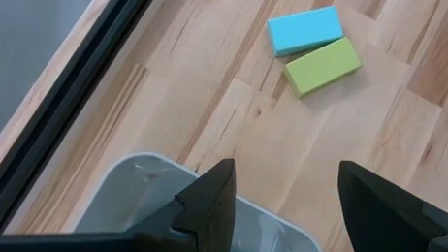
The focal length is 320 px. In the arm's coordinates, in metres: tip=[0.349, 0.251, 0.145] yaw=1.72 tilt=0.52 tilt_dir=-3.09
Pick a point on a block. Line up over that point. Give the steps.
Block: at (301, 31)
Where the gripper would land: (270, 176)
Offset right in the picture ≈ 0.026 m
Offset up in the picture ≈ 0.123 m
Picture right, in the arm's axes = (cos(yaw), sin(yaw)) = (cos(1.72), sin(1.72)) = (-0.149, 0.989)
Picture up, in the arm's axes = (-sin(yaw), cos(yaw)) = (-0.989, -0.149)
Move = offset right × picture right + offset up × picture up = 0.026 × (-0.149, 0.989) + 0.123 × (-0.989, -0.149) = (-0.126, 0.007) m
Goal = tip + move = (0.349, 0.251) + (-0.126, 0.007) = (0.223, 0.258) m
Distance to move = √((-0.126)² + 0.007²) = 0.126 m
Already lined up (within 0.02 m)? 0.126 ≥ 0.02, so no
